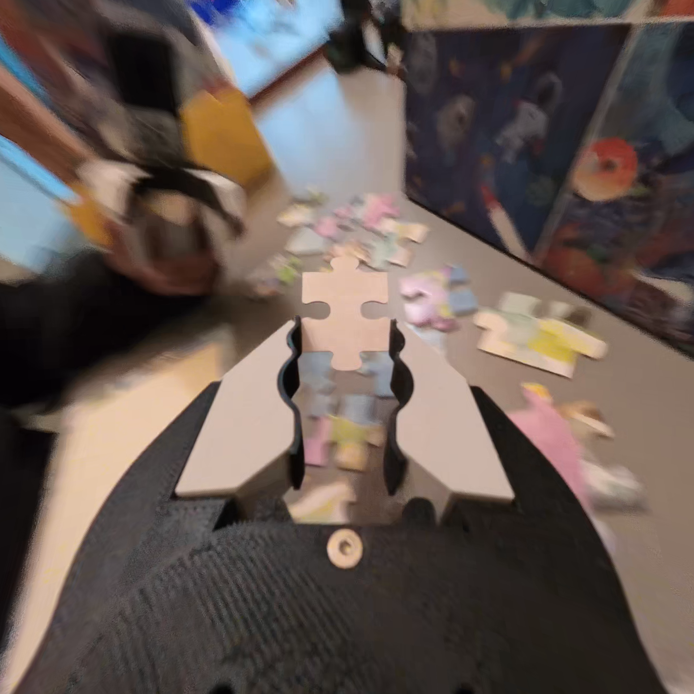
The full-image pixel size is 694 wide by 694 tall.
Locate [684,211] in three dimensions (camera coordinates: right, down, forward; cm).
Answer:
(14.2, -5.7, 12.2)

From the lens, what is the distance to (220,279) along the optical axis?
33.9cm

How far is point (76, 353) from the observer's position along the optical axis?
34.2 centimetres

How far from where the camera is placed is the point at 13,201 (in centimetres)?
338.4

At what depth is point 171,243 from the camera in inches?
9.62

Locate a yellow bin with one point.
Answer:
[221, 135]

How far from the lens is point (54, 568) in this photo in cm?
22.9

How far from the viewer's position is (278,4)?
95.9 centimetres

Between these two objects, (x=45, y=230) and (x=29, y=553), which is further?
(x=45, y=230)

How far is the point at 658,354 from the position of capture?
0.482 ft

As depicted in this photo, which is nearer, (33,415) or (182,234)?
(182,234)

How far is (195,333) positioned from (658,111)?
0.354m

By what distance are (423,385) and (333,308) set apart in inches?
3.16

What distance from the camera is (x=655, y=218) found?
131mm

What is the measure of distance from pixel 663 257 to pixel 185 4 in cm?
52.5

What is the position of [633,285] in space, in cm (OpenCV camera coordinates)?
(14.7, -3.1, 14.9)

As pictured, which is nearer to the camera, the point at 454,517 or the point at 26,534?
the point at 454,517

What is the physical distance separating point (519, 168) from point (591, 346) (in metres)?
0.112
